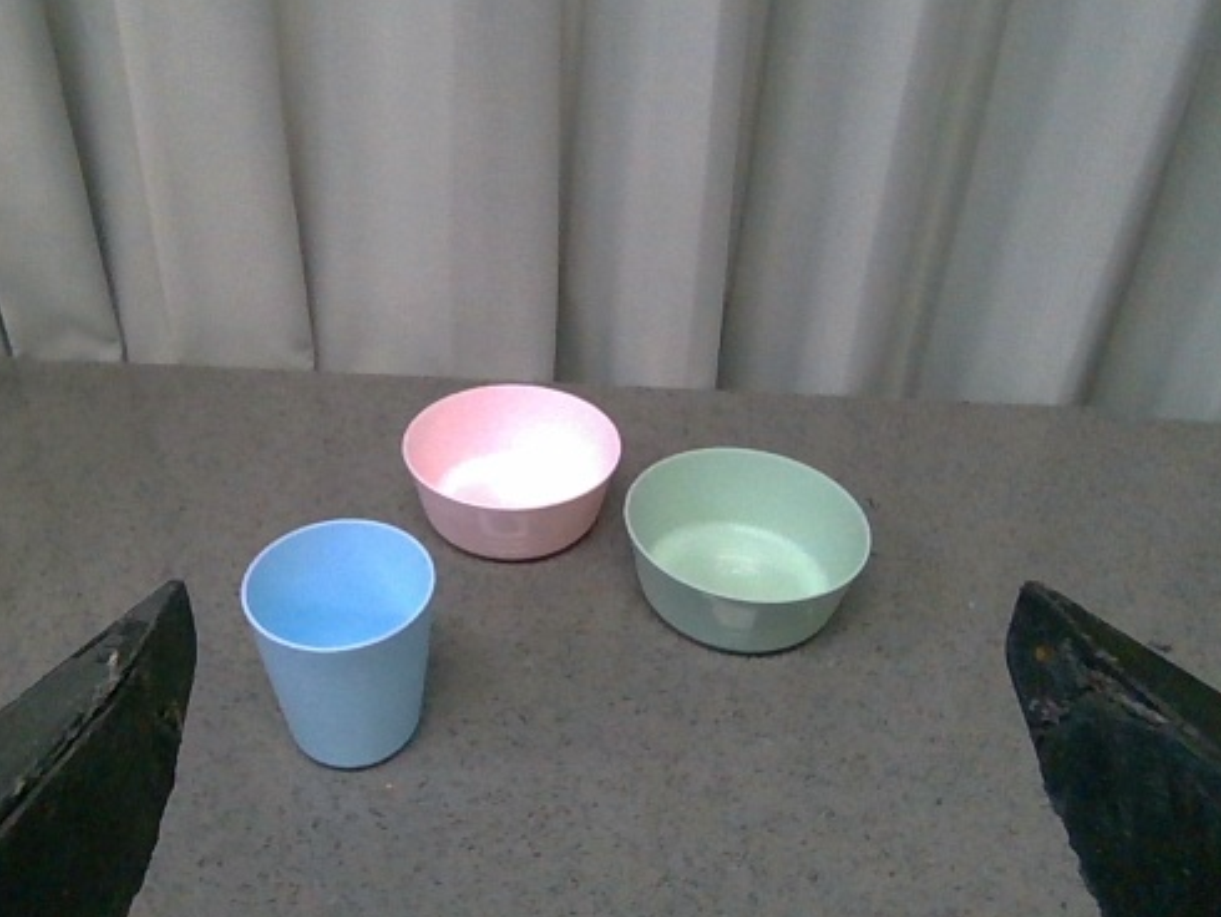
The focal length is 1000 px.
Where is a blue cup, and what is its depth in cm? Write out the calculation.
Location: (335, 591)
Edges: (338, 519), (338, 766)
Span in the image = 766 − 519 = 247 px
True span ≈ 10.1 cm
Distance = focal length × true span ÷ span in the image = 1000 × 10.1 ÷ 247 = 40.9 cm
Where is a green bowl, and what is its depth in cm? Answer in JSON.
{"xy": [751, 546], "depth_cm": 53.4}
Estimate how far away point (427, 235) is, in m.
0.65
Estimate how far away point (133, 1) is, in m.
0.56
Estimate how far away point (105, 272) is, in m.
0.70
